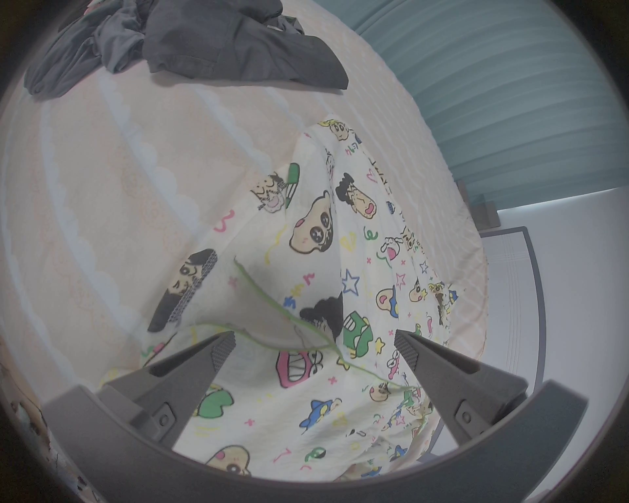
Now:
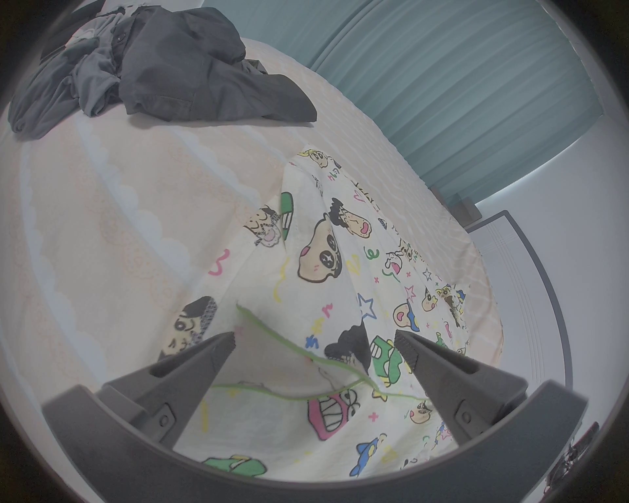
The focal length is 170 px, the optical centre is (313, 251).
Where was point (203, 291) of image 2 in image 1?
[208, 244]
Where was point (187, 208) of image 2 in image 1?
[202, 168]
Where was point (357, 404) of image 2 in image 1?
[320, 365]
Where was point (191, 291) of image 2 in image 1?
[197, 243]
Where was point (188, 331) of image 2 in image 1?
[190, 276]
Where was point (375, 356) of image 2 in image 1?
[349, 328]
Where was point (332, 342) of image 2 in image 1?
[308, 306]
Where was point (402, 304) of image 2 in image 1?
[387, 289]
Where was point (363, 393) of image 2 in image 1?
[328, 357]
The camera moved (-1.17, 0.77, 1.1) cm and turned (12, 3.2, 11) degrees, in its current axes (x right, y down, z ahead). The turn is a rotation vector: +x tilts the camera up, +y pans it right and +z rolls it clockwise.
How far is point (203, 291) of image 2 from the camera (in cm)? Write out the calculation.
Same point in image 1: (208, 244)
Lens distortion: too large to triangulate
Depth ≈ 8.6 cm
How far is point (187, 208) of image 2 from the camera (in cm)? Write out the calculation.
Same point in image 1: (202, 168)
Lens distortion: too large to triangulate
Depth ≈ 10.0 cm
